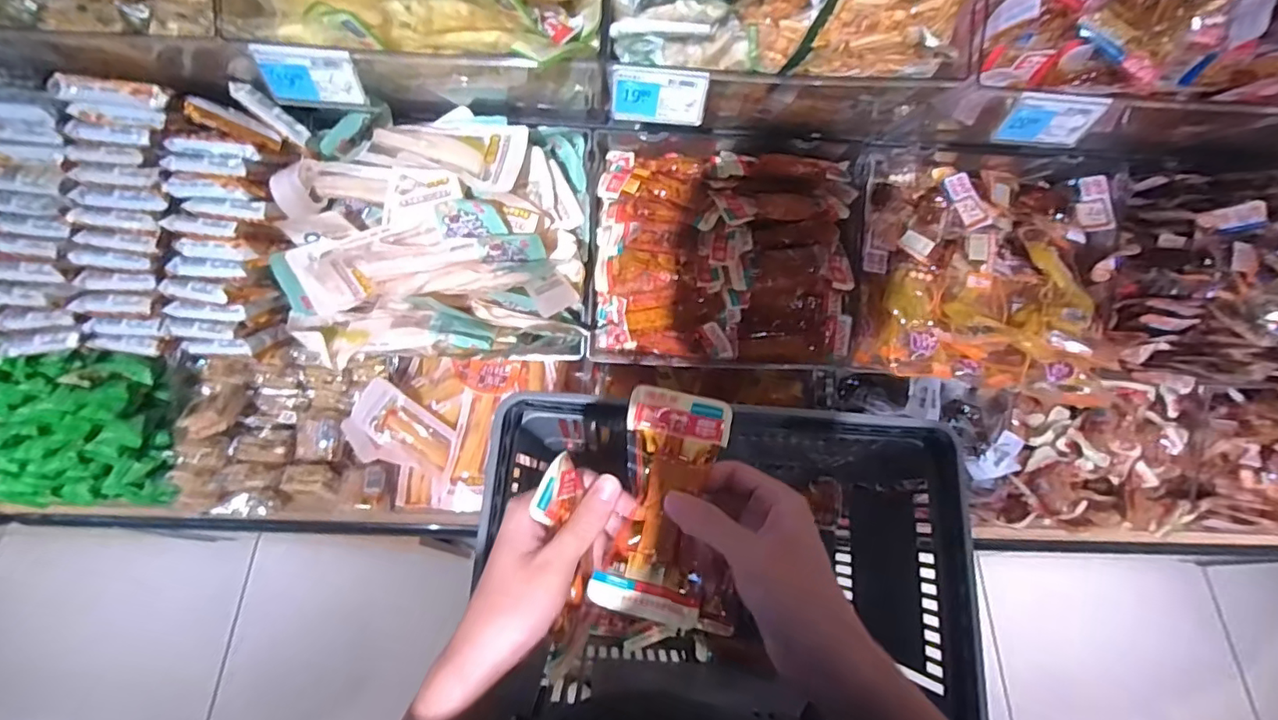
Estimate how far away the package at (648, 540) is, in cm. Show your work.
Endpoints: (706, 397), (654, 621)
Actual span ≈ 15.1 cm
Span in pixels = sqrt((706 - 654)^2 + (621 - 397)^2) = 230 px
Focal length ≈ 550 px
Distance = focal length * actual span / span in pixels = 550 * 15.1 / 230 = 36.1 cm
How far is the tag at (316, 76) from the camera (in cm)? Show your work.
Endpoints: (248, 45), (369, 104)
Actual span ≈ 11.1 cm
Span in pixels = sqrt((369 - 248)^2 + (104 - 45)^2) = 135 px
Distance = focal length * actual span / span in pixels = 550 * 11.1 / 135 = 45.2 cm
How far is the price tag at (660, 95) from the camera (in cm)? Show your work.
Endpoints: (610, 89), (706, 97)
Actual span ≈ 8.1 cm
Span in pixels = sqrt((706 - 610)^2 + (97 - 89)^2) = 96 px
Distance = focal length * actual span / span in pixels = 550 * 8.1 / 96 = 46.4 cm
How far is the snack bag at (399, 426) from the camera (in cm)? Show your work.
Endpoints: (353, 405), (443, 472)
Actual span ≈ 15.3 cm
Span in pixels = sqrt((443 - 353)^2 + (472 - 405)^2) = 112 px
Distance = focal length * actual span / span in pixels = 550 * 15.3 / 112 = 75.1 cm
